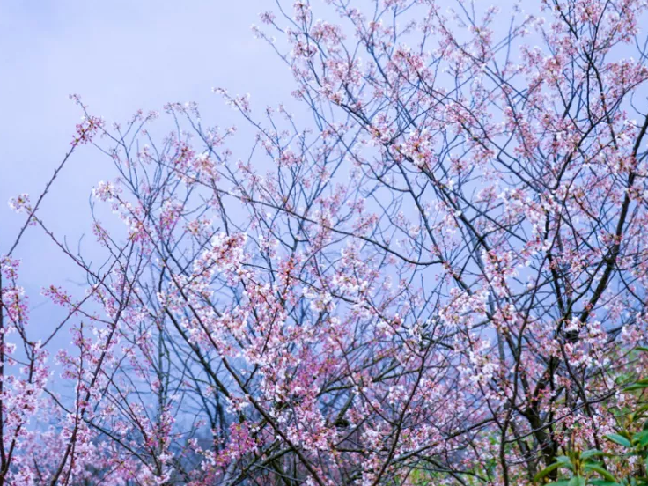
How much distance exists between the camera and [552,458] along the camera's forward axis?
3.34 m

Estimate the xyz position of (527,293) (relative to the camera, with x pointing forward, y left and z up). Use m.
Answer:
(3.87, -1.04, -0.26)

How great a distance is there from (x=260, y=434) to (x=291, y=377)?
1.96 ft

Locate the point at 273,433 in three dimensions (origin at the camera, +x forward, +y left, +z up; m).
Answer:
(4.22, 0.29, -1.11)

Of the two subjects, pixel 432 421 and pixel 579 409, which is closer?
pixel 579 409

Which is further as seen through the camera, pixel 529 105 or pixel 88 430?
pixel 529 105

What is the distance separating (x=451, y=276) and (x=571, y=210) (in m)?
0.93

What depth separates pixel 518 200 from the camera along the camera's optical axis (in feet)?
12.1

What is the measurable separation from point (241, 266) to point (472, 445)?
1404 mm

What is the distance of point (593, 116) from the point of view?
420cm

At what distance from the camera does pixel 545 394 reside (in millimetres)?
3587

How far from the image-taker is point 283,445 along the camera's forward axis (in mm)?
4055

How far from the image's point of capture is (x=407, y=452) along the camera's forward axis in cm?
365

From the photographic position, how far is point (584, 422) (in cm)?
322

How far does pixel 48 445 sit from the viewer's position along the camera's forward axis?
27.8 feet

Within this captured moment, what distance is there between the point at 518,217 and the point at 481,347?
144cm

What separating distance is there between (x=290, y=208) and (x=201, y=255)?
1.94 m

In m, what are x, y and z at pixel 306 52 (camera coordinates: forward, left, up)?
(5.19, 0.12, 1.33)

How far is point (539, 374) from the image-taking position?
479cm

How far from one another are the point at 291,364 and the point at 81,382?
3.80 ft

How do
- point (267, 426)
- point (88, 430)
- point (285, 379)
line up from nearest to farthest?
point (88, 430) → point (285, 379) → point (267, 426)

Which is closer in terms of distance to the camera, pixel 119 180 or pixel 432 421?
pixel 432 421

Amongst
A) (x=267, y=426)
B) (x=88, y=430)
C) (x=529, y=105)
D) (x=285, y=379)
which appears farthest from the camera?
(x=529, y=105)
